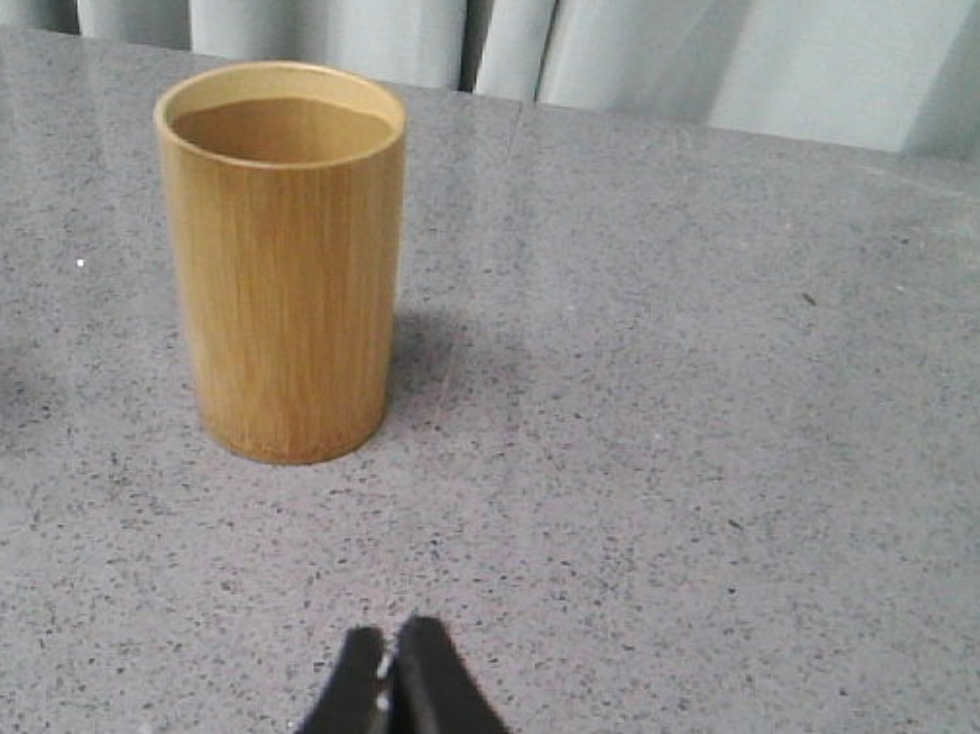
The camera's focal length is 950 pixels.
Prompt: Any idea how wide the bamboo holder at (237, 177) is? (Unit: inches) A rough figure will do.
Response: Around 3 inches across.

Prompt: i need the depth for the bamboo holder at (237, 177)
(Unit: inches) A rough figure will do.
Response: The camera is 11 inches from the bamboo holder at (237, 177).

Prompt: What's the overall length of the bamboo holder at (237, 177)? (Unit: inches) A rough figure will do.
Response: Roughly 6 inches.

